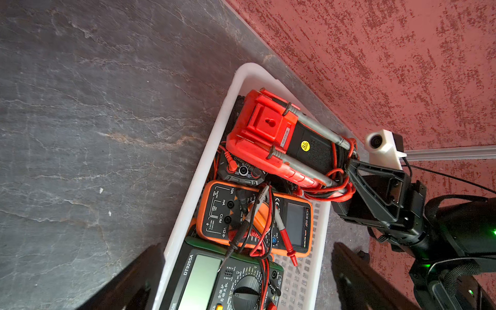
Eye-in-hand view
[INFO] sideways and up-down end effector shift to the black multimeter near (199, 288): left 2.1 inches; down 5.2 inches
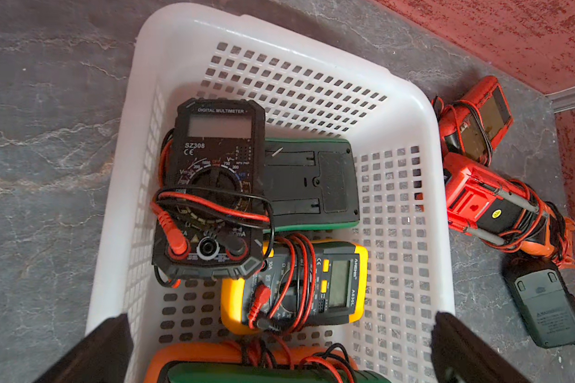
[INFO] sideways and up-down end effector shift to the white basket near (206, 52): left 2.0 inches; up 1.9 inches
